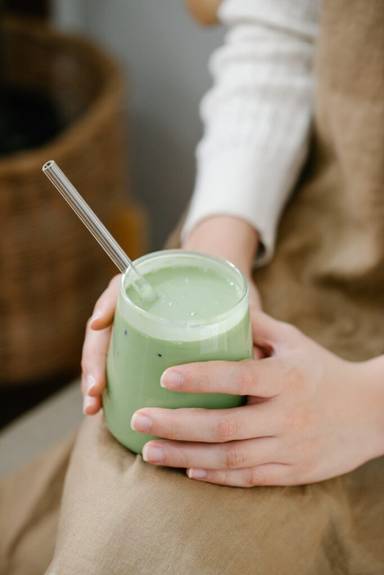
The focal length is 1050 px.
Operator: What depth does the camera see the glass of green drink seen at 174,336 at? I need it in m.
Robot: 0.588m
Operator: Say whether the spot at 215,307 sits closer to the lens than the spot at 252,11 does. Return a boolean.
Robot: true
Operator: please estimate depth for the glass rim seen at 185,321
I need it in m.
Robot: 0.582m
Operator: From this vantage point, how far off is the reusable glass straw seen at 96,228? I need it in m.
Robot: 0.623m
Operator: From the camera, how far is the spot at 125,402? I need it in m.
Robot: 0.631m
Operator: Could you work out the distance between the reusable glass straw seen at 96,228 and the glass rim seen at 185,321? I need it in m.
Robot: 0.086m
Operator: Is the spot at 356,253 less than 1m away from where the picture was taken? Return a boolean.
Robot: true
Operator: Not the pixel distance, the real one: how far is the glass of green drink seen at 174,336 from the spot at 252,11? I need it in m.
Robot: 0.348m
